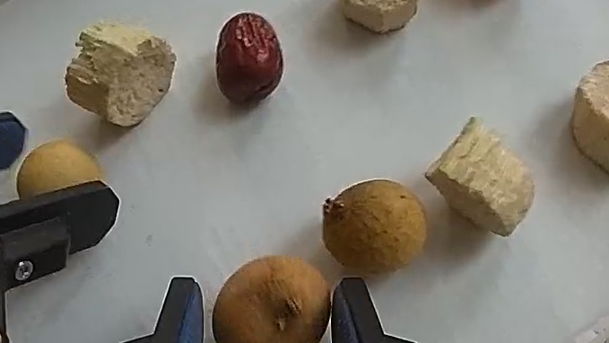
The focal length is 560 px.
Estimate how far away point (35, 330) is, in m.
0.147
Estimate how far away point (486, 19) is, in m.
0.164
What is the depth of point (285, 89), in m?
0.166
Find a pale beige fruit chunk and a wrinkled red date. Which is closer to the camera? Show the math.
Pale beige fruit chunk: at (479, 177), depth ~ 11.8 cm
Wrinkled red date: at (250, 56), depth ~ 15.4 cm
Compare the depths: 11.8 < 15.4
Closer: pale beige fruit chunk
